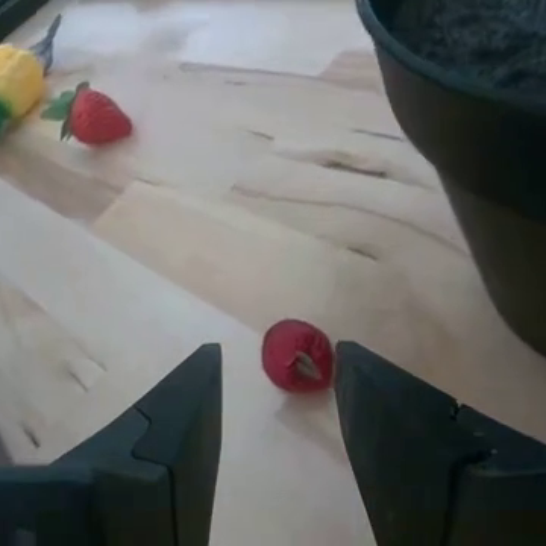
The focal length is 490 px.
Input: As pictured, are the gripper fingers to the right or the left of the strawberry near (97, 122)?
Output: right
Input: Toward which side of the frame must the small red berry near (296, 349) be moved to get to the strawberry near (97, 122)? Say left or right.
Output: left
Input: Relative to where the strawberry near (97, 122) is, is the small red berry closer to the lens or farther from it?
Output: closer
Input: In the image, which vertical direction moves the gripper away from the strawberry near (97, 122)?
Output: down
Input: To land on the strawberry near (97, 122), should the small red berry move up or down on screen?
Output: up
